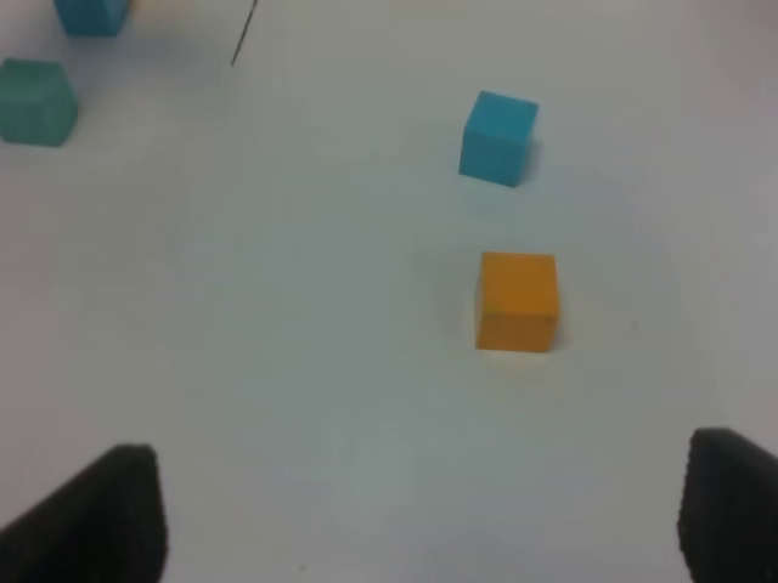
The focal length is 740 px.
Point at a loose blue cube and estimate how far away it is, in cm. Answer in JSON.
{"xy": [500, 137], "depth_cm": 46.8}
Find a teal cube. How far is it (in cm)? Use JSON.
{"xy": [35, 103], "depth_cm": 48.2}
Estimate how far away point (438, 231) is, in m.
0.47
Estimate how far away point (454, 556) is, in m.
0.35
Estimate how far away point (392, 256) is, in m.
0.46
